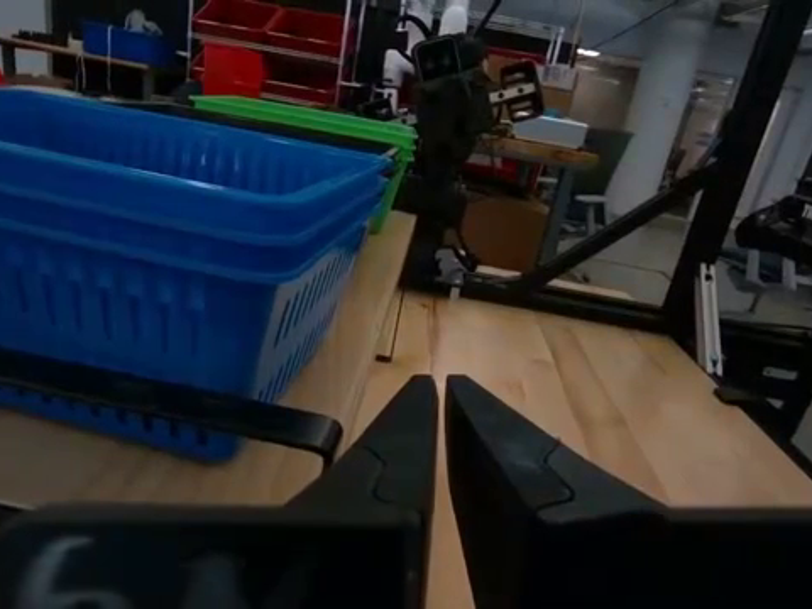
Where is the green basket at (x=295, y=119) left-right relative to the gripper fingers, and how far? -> 8.1 centimeters left
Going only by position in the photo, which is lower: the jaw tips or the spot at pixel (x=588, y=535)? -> the spot at pixel (x=588, y=535)
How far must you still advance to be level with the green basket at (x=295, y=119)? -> 29.9 centimeters
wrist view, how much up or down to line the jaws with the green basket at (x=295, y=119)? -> 5.0 centimeters up
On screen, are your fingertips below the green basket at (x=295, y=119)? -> yes
